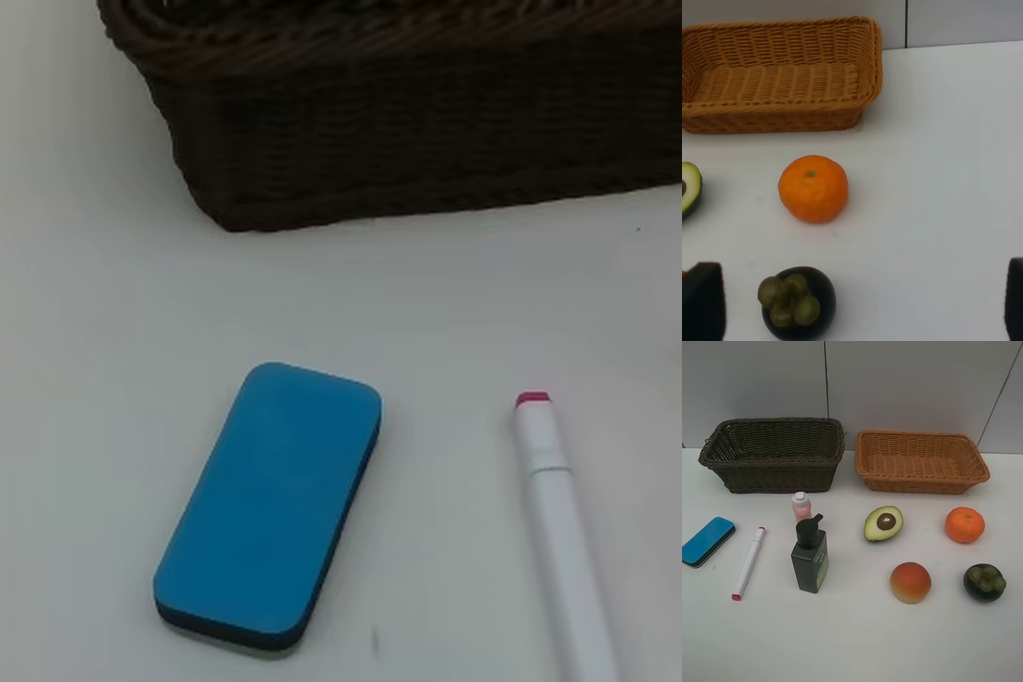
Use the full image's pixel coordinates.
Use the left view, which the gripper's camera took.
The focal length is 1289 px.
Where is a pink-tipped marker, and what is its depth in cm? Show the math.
Location: (578, 595)
Endpoints: (548, 608), (601, 595)
Size in the image = √((601 - 548)² + (608 - 595)²) = 55 px
True size ≈ 1.6 cm
Distance from the camera = focal length · true size / size in the image = 1289 · 1.6 / 55 = 37.5 cm
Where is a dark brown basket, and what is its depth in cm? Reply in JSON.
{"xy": [456, 118], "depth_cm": 46.7}
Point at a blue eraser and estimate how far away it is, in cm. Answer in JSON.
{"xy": [269, 505], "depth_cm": 41.5}
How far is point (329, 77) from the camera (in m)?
0.434
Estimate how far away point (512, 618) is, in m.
0.401
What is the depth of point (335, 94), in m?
0.443
